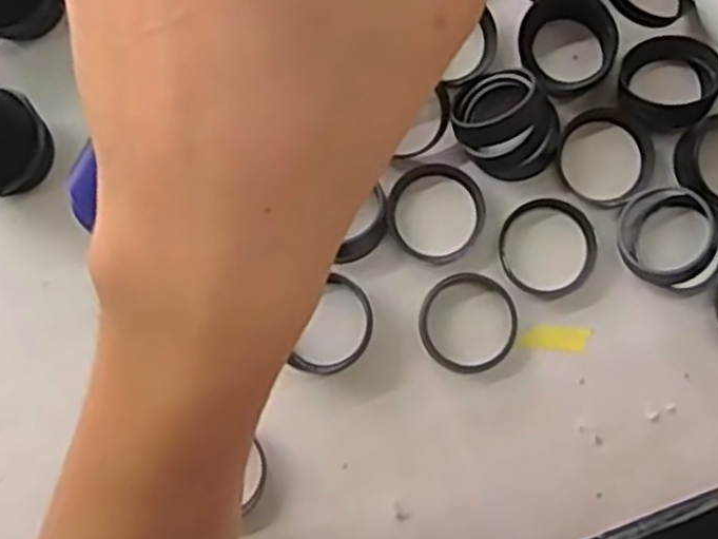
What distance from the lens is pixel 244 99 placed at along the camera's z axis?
150 millimetres

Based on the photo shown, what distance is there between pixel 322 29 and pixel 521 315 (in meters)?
0.242

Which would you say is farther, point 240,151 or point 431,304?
point 431,304

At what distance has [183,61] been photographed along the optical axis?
15.1 centimetres

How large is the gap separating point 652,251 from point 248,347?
0.244 m

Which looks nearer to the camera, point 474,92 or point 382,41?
point 382,41

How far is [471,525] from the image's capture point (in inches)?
14.27

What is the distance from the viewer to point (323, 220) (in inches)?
6.59

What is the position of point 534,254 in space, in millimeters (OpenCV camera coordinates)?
(81, -7, 370)

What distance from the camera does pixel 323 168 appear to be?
0.526 ft

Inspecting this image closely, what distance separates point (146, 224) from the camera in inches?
6.57

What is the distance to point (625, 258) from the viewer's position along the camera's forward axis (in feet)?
1.186

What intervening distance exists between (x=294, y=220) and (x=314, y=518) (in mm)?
236

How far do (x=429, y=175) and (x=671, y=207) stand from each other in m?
0.113

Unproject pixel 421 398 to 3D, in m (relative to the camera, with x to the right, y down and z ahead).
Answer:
(0.030, 0.056, 0.370)

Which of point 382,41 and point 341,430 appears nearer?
point 382,41

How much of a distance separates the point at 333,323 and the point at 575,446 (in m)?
0.120

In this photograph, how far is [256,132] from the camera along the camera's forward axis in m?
0.153

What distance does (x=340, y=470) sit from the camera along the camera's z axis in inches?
14.57

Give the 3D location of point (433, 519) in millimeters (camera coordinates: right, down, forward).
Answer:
(35, 108, 365)

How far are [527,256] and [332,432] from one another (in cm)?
11.7
